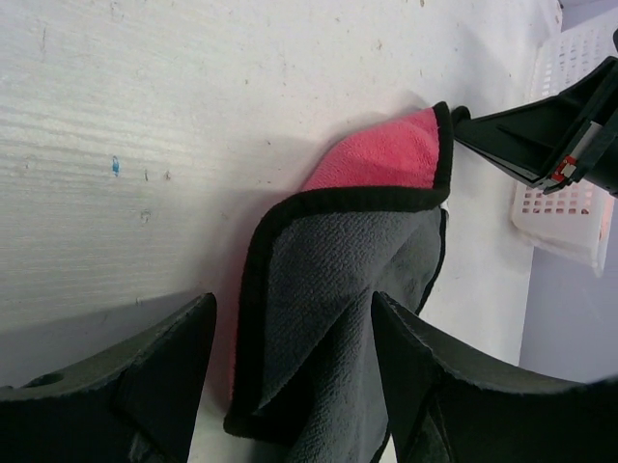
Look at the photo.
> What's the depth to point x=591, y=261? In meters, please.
0.465
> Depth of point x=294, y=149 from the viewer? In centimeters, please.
18.6
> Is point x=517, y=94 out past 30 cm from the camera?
Yes
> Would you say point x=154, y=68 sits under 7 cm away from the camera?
No
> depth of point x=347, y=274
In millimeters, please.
164
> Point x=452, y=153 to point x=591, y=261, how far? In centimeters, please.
35.4
